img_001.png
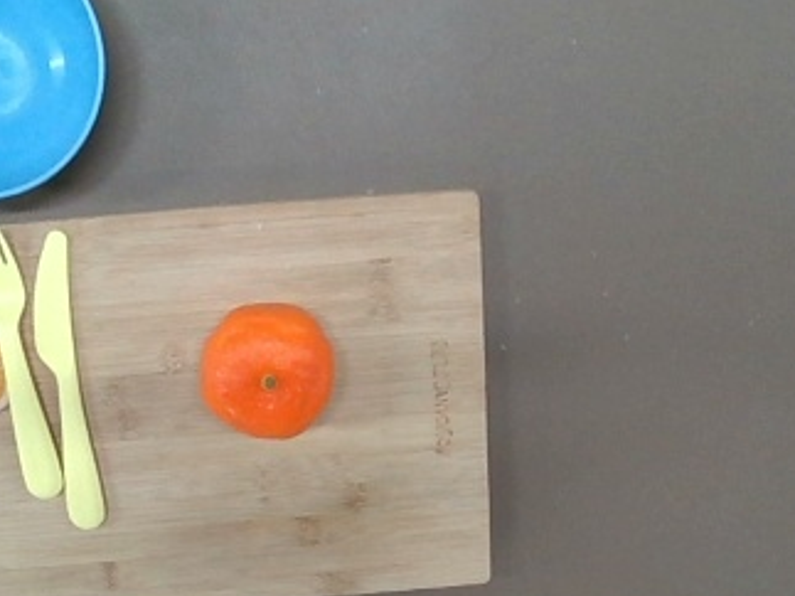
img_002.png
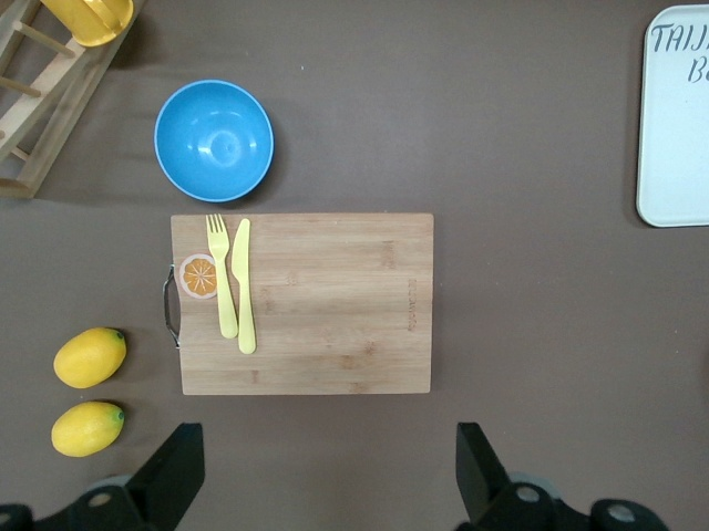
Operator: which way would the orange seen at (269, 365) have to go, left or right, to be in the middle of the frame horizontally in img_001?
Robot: right
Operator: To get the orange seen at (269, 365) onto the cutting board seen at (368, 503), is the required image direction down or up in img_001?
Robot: down
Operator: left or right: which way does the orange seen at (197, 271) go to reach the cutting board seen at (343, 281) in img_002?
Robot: right
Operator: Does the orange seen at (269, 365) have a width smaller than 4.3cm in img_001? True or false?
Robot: False.
